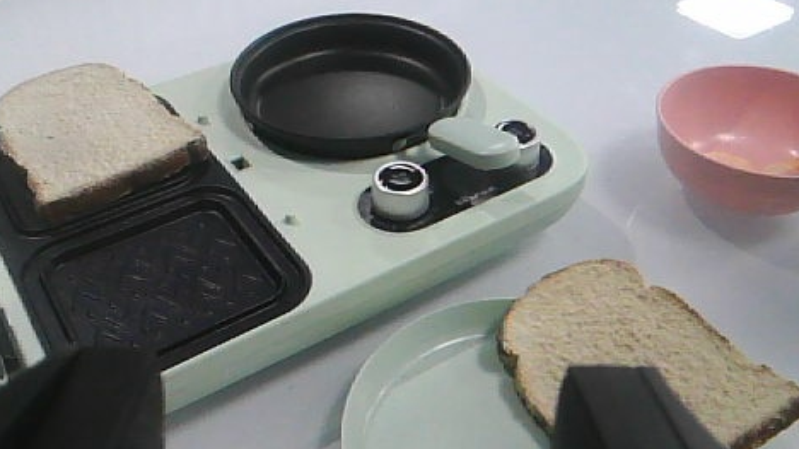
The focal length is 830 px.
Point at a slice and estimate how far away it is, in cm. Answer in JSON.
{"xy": [89, 135], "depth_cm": 53.4}
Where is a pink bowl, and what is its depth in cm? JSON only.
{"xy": [765, 140], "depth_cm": 60.2}
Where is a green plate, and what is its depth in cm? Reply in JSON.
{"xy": [443, 446], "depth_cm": 43.4}
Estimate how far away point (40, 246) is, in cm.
48.1
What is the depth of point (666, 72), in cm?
71.3
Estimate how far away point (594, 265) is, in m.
0.48
